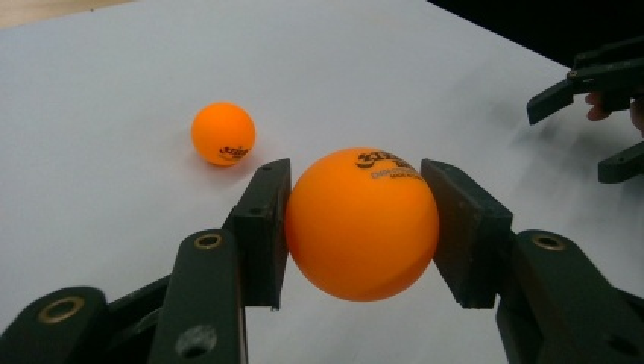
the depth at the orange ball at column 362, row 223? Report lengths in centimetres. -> 7.9 cm, roughly.
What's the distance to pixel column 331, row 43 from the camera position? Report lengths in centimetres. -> It's about 35.5 cm away.
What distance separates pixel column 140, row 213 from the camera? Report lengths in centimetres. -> It's 18.9 cm away.
